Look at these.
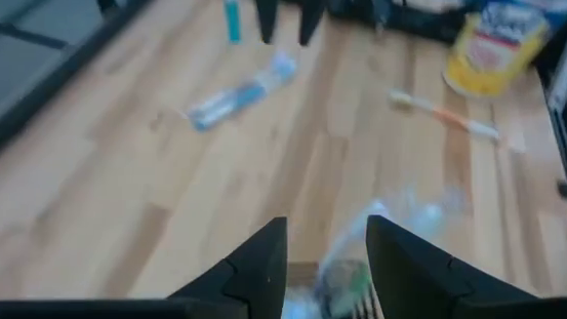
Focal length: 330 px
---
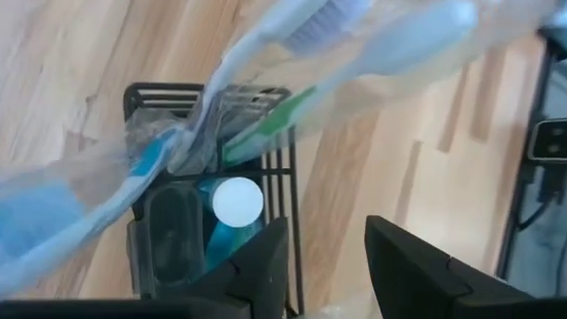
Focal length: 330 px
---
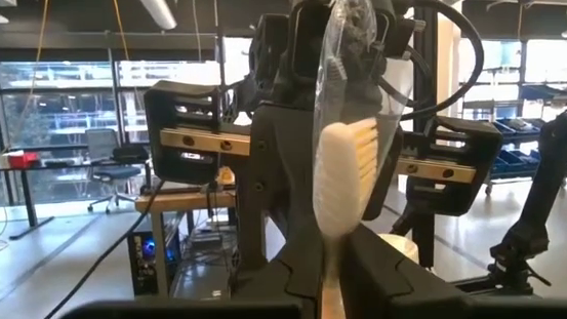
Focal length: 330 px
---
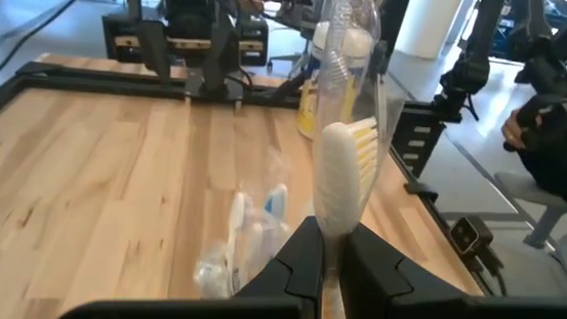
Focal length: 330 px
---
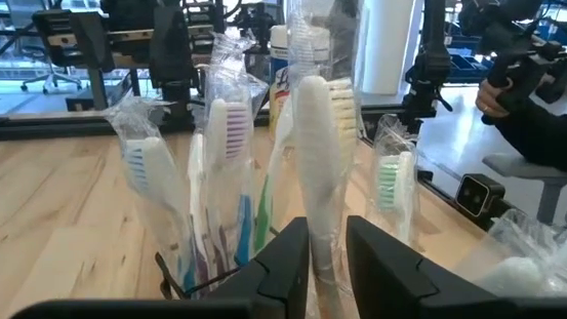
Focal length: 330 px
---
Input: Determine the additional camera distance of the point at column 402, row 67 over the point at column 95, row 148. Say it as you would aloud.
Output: four thousand two hundred forty-five millimetres
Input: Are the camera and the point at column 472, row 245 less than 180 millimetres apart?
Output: no
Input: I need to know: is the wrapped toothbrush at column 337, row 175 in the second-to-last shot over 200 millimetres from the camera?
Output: no
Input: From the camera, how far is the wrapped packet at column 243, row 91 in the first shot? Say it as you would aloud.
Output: four hundred ninety-eight millimetres
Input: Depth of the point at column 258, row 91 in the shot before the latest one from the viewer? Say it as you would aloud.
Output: seven hundred ninety-four millimetres
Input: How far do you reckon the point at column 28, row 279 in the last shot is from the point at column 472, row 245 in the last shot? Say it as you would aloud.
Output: four hundred fifty-eight millimetres
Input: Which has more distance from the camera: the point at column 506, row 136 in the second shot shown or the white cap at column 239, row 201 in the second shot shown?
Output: the point at column 506, row 136 in the second shot shown
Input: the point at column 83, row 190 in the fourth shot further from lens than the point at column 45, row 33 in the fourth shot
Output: no
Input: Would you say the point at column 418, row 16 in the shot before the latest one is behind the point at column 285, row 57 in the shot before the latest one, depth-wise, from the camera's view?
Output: yes
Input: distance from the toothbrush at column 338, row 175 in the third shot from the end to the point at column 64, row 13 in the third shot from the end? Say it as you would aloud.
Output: five thousand four hundred seventy-eight millimetres
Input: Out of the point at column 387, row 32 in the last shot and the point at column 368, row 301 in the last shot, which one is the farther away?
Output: the point at column 387, row 32 in the last shot
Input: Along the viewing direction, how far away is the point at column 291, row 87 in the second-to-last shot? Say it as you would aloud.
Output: seven hundred sixty-seven millimetres
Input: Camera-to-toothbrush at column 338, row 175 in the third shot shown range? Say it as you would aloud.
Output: eighty-six millimetres
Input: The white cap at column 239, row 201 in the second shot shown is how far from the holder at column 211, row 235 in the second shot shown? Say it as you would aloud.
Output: twenty millimetres
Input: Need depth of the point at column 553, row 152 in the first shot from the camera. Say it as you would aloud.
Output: four hundred seventy-nine millimetres
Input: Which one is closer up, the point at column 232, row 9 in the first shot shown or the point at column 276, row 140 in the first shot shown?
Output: the point at column 276, row 140 in the first shot shown
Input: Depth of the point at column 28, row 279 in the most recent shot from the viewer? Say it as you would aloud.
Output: three hundred fifteen millimetres
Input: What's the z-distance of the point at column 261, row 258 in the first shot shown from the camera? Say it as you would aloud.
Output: seventy-four millimetres
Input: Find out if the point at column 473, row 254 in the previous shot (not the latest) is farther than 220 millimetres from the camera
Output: yes
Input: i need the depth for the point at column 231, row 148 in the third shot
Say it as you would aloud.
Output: one hundred eighty-one millimetres
